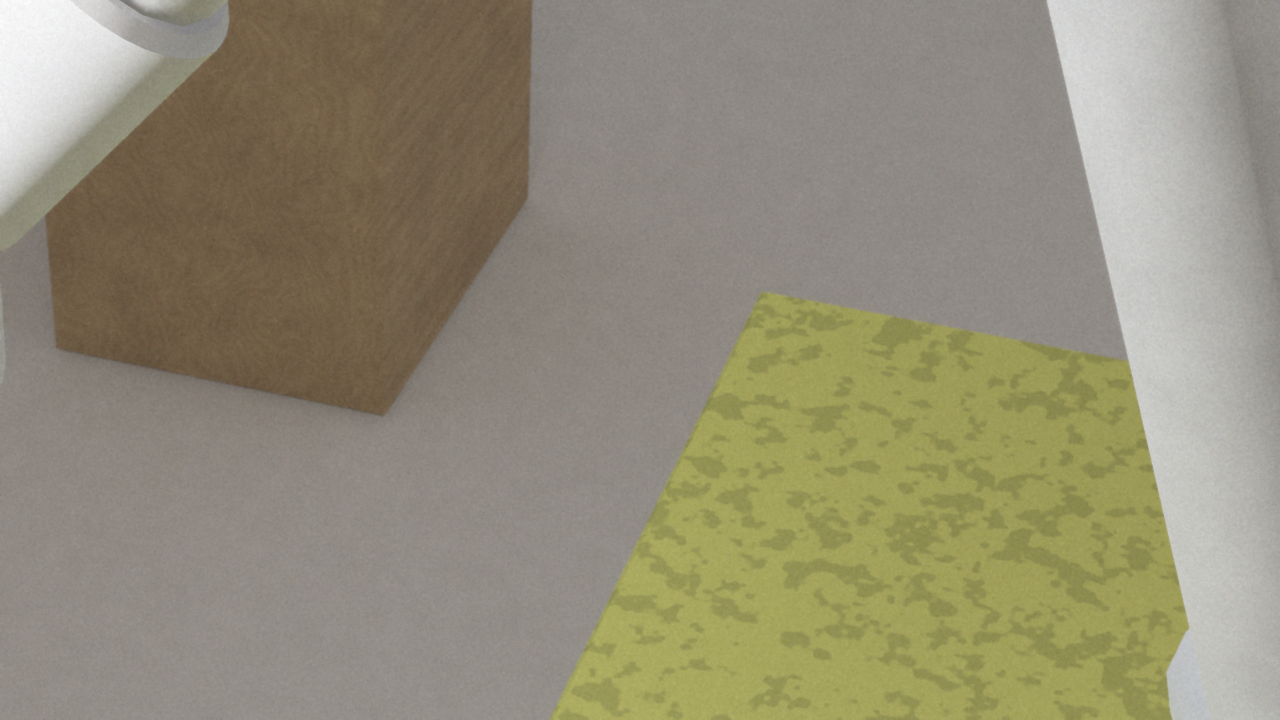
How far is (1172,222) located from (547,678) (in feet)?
5.830

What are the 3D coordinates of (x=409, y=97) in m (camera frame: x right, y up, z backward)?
(-0.197, 0.224, -2.487)

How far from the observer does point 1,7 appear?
49.9cm

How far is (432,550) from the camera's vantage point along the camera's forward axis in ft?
8.002

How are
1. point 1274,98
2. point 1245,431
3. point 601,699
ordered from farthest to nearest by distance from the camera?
point 601,699 → point 1245,431 → point 1274,98

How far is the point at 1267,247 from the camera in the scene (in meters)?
0.564

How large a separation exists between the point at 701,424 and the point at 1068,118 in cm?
206.6

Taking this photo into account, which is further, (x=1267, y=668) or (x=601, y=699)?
(x=601, y=699)

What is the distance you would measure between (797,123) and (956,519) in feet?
6.676

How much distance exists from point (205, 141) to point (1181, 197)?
6.555ft

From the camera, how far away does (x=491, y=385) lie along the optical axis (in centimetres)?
264.7

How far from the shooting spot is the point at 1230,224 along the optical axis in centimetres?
56.0

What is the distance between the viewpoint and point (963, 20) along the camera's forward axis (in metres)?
3.297

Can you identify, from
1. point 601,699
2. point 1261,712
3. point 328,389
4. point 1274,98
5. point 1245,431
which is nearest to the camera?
point 1274,98

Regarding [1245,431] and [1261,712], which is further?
[1261,712]

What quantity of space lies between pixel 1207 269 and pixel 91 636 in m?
1.861

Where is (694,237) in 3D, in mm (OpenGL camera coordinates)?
(54, 121, -2878)

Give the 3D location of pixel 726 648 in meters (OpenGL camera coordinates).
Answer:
(0.030, -0.099, -1.002)

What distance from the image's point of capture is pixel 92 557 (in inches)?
94.97

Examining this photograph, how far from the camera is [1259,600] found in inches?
24.16

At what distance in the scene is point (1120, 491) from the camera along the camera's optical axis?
108.9 centimetres

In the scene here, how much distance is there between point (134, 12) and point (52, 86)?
0.065ft
